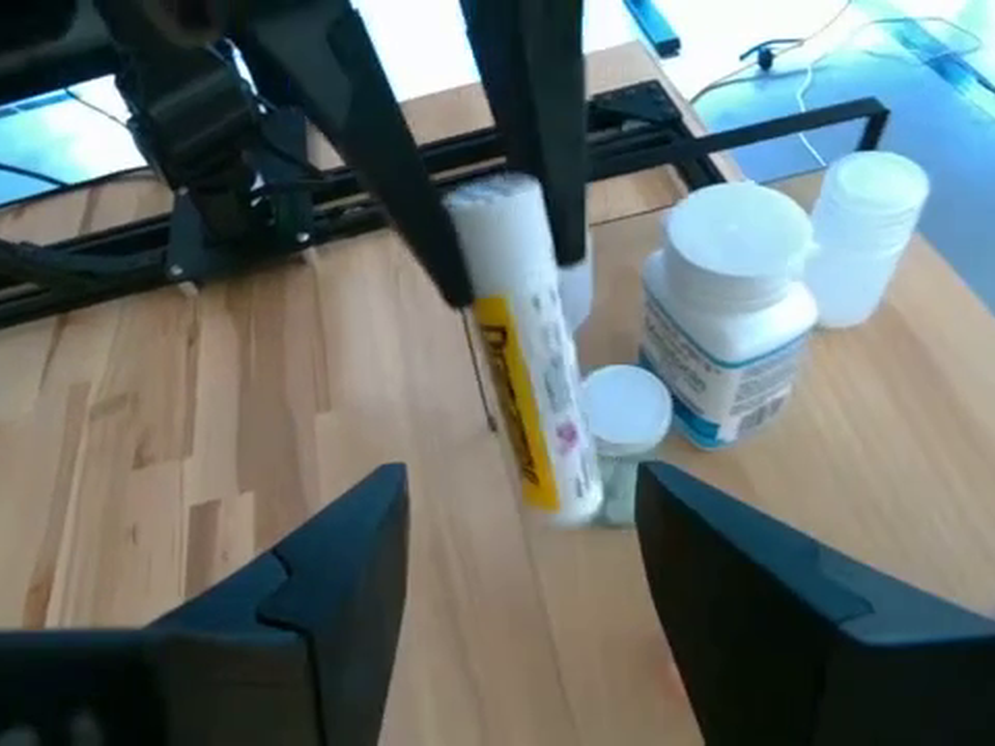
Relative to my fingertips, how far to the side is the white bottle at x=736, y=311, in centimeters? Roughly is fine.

Right 7 centimeters.

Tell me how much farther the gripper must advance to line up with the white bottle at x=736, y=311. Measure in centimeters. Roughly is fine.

9 centimeters.

